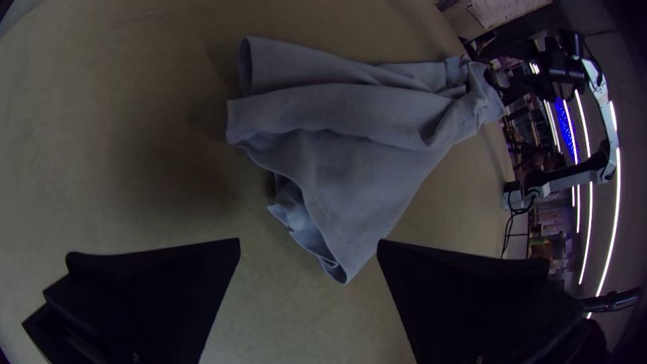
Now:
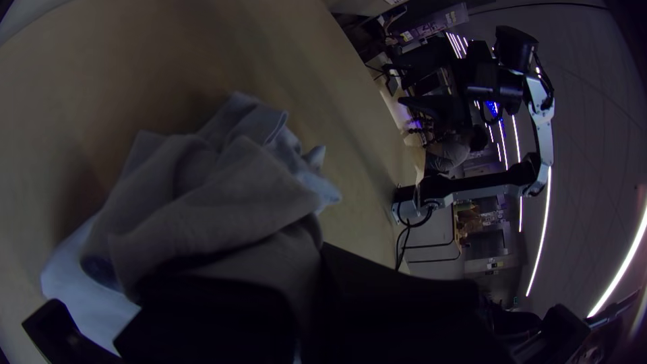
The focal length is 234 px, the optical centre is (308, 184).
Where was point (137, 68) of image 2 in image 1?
[368, 18]
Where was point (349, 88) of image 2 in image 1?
hidden
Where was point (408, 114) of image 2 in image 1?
[504, 137]
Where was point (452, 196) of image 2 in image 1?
[549, 185]
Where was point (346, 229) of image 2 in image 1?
[483, 191]
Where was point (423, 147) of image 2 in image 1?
[513, 169]
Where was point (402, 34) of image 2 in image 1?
[491, 61]
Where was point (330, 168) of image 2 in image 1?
[475, 141]
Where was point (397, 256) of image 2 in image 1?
[504, 241]
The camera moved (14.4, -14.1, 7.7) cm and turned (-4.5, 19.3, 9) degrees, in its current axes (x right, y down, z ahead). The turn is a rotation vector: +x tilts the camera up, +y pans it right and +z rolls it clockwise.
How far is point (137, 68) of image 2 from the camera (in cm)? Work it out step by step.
Same point in image 1: (368, 18)
Lens distortion: too large to triangulate
Estimated depth ≈ 18.0 cm
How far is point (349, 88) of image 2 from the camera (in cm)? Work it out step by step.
Same point in image 1: hidden, so can't triangulate
Estimated depth ≈ 52.4 cm
